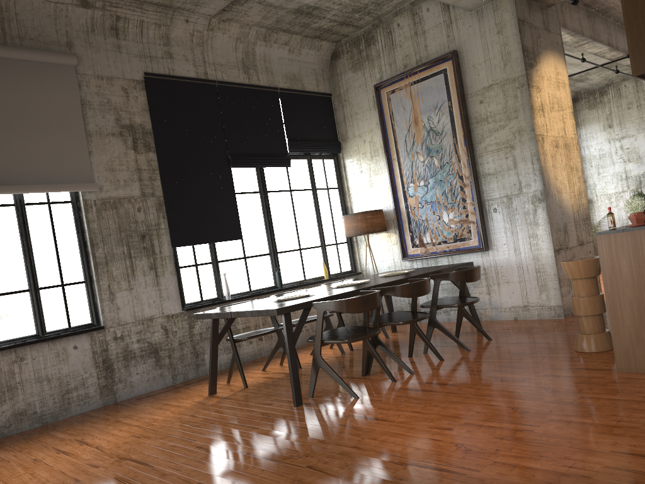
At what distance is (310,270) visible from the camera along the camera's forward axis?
984 cm

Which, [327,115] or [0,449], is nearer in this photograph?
[0,449]

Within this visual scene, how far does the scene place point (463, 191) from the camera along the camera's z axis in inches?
345

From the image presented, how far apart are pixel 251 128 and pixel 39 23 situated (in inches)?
131

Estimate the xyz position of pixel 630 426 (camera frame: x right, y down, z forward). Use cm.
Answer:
(205, 111, 372)

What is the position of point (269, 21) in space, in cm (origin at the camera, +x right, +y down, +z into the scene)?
(-84, -381, 894)

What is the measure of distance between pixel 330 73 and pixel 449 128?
2926 mm

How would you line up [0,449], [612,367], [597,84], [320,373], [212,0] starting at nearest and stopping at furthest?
[612,367]
[0,449]
[320,373]
[212,0]
[597,84]

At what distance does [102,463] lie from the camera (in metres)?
4.77

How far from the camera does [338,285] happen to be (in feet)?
23.5

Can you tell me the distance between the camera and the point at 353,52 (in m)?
10.1

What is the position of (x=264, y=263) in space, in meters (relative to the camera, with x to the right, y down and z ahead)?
(-0.96, 0.06, 9.16)

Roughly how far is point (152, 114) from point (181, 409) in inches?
166

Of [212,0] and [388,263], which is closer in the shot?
[212,0]

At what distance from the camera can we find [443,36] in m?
8.74

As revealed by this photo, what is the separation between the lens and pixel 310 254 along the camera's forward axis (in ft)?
32.4

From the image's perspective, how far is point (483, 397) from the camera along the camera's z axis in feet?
16.0

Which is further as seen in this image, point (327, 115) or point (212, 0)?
point (327, 115)

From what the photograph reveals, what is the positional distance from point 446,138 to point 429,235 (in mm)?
1598

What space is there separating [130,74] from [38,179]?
207cm

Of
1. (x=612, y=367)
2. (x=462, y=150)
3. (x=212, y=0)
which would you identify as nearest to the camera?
(x=612, y=367)

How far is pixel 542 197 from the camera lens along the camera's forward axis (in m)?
7.94

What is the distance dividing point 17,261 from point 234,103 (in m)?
4.10
